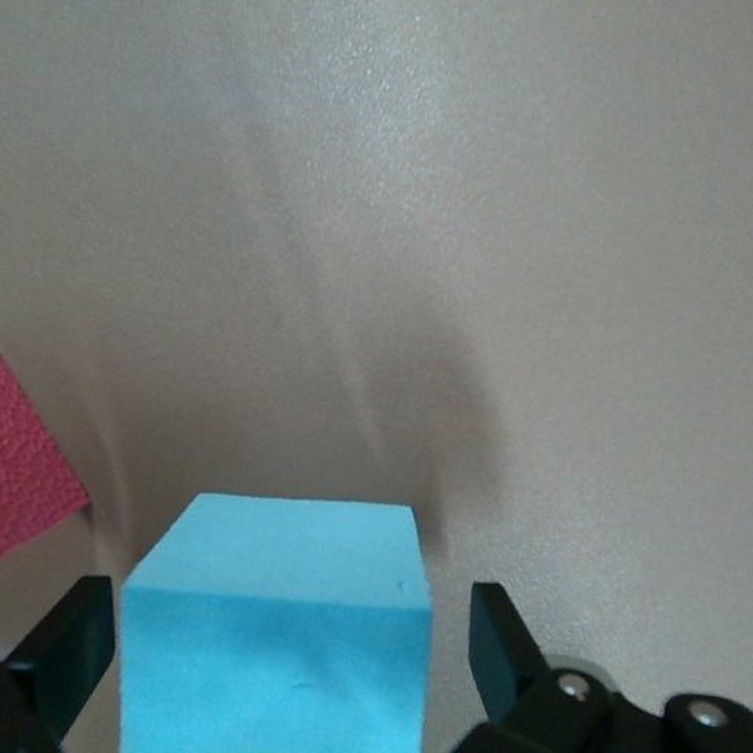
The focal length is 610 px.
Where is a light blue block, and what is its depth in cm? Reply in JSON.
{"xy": [275, 615], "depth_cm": 11.7}
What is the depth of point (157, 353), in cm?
17.3
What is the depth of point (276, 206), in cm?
16.6
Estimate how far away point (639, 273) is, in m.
0.163
